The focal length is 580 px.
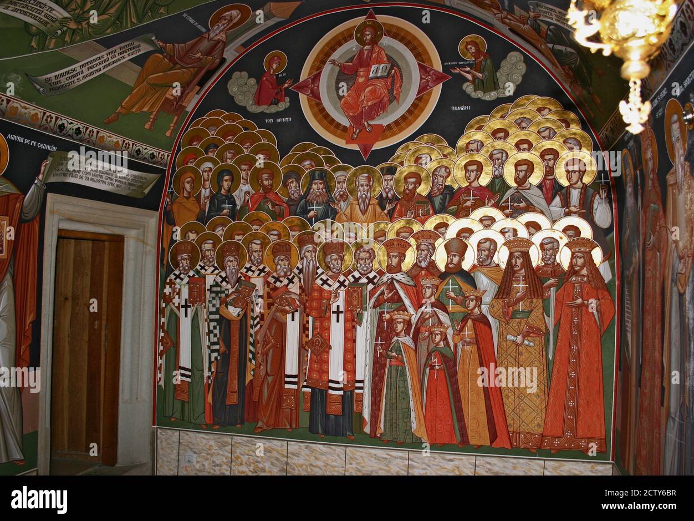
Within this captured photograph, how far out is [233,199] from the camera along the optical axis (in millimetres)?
6866

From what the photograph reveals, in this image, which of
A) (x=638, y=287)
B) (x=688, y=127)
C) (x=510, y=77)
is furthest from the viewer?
(x=510, y=77)

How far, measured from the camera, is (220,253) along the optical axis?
6.86 meters

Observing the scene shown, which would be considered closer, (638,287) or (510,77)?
(638,287)

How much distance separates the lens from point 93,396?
6.97 m

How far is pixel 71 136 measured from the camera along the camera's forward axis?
5873 mm

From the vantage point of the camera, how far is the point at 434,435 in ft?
20.2

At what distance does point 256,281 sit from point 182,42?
8.85 feet

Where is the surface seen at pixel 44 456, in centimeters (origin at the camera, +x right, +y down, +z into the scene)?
(-298, 193, 570)

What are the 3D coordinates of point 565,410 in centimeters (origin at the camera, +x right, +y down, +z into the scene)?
(219, 151, 585)

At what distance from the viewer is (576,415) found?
582 cm

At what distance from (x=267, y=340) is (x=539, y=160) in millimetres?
3561

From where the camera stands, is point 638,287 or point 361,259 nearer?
point 638,287

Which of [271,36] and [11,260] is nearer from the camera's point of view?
[11,260]

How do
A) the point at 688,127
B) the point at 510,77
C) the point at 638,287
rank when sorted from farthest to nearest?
the point at 510,77
the point at 638,287
the point at 688,127

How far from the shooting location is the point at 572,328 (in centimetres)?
589

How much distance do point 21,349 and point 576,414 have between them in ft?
17.9

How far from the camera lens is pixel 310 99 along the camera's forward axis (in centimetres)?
673

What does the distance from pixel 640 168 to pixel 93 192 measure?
538cm

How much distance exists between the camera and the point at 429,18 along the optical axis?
6334 millimetres

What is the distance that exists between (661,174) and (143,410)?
5.97 metres

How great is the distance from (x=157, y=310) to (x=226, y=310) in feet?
3.11

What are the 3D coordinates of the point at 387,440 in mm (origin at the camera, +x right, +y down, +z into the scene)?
(434, 1939, 6271)
